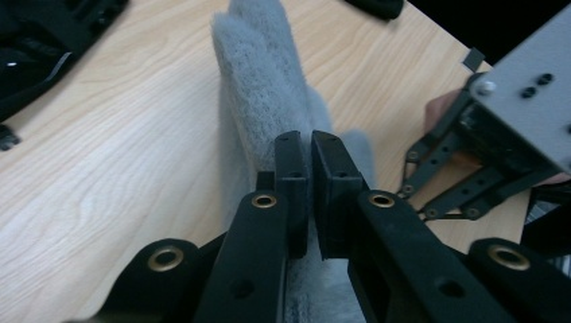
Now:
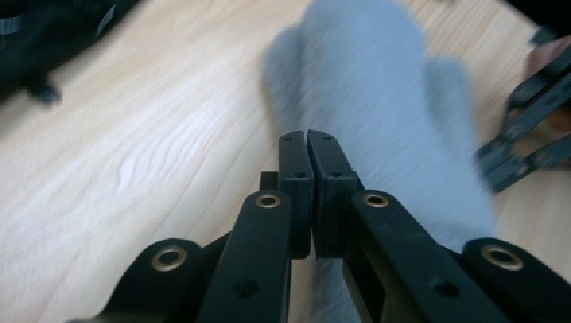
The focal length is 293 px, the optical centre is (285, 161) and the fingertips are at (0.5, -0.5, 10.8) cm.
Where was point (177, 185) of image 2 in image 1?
[135, 217]
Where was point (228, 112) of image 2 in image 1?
[180, 148]
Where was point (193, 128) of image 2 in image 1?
[148, 165]
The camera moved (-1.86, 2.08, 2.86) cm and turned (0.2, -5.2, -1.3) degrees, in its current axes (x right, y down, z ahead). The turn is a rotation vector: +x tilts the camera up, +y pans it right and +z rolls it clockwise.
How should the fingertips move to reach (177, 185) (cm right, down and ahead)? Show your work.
In image 1: (135, 217)
Lens distortion: small
Corrected for the turn = (135, 217) rotated by (-0.2, 5.2, 1.3) degrees = (166, 213)
Disparity in y = 213 - 185 = 28 px
Pixels from centre = 213 - 161 = 52 px
Depth = (focal length × move down - pixels from centre × move ahead) / disparity = (293 × 2.08 - 52 × 2.86) / 28 = (609.44 - 148.72) / 28 = 460.72 / 28 = 16.5 cm
Right of the camera = (x - centre x) × depth / focal length = (177 - 285) × 16.5 / 293 = -6.1 cm
Down from the camera = (y - centre y) × depth / focal length = (185 - 161) × 16.5 / 293 = 1.4 cm
From the fingertips = (right, down, depth) - fingertips = (-6.1, 1.4, 16.5) - (0.5, -0.5, 10.8) = (-6.6, 1.9, 5.7) cm
Would closing now pinch that exact spot? no
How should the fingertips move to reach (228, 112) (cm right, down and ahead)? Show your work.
In image 1: (180, 148)
Lens distortion: small
Corrected for the turn = (180, 148) rotated by (-0.2, 5.2, 1.3) degrees = (209, 147)
Disparity in y = 147 - 112 = 35 px
Pixels from centre = 147 - 161 = -14 px
Depth = (focal length × move down - pixels from centre × move ahead) / disparity = (293 × 2.08 - (-14) × 2.86) / 35 = (609.44 - (-40.04)) / 35 = 649.48 / 35 = 18.6 cm
Right of the camera = (x - centre x) × depth / focal length = (228 - 285) × 18.6 / 293 = -3.6 cm
Down from the camera = (y - centre y) × depth / focal length = (112 - 161) × 18.6 / 293 = -3.1 cm
From the fingertips = (right, down, depth) - fingertips = (-3.6, -3.1, 18.6) - (0.5, -0.5, 10.8) = (-4.1, -2.6, 7.8) cm
Would closing now pinch that exact spot? no
